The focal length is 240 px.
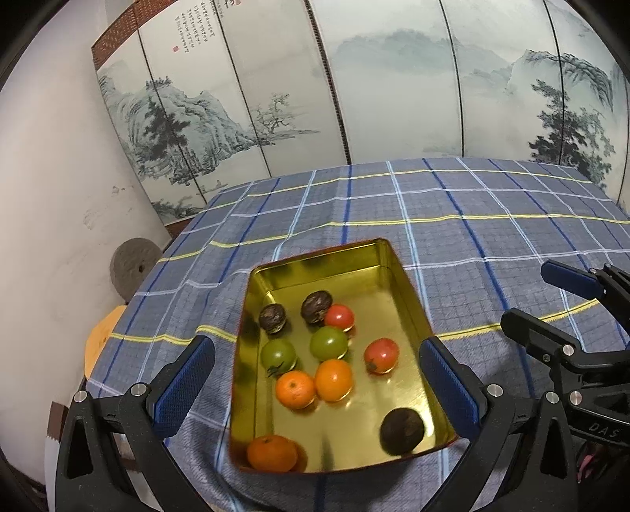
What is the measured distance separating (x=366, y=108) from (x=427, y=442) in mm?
977

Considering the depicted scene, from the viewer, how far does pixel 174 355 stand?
282mm

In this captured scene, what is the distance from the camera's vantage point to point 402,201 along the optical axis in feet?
1.412

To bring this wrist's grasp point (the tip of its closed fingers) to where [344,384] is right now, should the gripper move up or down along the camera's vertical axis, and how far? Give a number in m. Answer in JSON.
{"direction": "down", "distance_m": 0.067}

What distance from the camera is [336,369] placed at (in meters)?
0.196

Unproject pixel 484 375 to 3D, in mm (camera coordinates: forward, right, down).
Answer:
(173, 162, 105)

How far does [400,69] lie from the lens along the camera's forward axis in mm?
623

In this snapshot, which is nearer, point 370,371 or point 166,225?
point 370,371

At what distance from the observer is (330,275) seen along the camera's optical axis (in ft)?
1.053

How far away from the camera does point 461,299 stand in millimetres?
245

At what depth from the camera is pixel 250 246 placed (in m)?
0.438

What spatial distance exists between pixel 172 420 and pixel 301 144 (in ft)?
3.674

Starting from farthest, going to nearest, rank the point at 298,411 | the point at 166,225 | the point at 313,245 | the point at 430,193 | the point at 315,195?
the point at 166,225, the point at 315,195, the point at 430,193, the point at 313,245, the point at 298,411

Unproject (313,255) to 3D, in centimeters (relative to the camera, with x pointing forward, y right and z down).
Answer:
(29.9, -0.3, -1.3)

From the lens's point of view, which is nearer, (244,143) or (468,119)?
(468,119)

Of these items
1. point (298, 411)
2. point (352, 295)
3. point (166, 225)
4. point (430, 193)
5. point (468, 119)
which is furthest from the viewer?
point (166, 225)

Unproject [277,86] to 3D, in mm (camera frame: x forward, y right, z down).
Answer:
(827, -165, -782)

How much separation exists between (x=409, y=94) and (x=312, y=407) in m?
0.985

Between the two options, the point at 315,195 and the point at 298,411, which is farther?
the point at 315,195

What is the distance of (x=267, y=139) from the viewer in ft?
3.521

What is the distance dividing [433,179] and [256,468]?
586 mm

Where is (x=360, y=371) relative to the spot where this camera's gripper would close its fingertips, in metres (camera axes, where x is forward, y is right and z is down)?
(0.090, 0.044, 0.069)

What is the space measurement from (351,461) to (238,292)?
10.01 inches

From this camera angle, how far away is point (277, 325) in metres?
0.268

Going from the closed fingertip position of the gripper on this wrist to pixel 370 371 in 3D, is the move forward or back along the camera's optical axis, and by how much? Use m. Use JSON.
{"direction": "forward", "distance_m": 0.087}

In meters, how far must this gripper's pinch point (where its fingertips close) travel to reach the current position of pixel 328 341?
0.096

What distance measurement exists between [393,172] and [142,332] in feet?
2.099
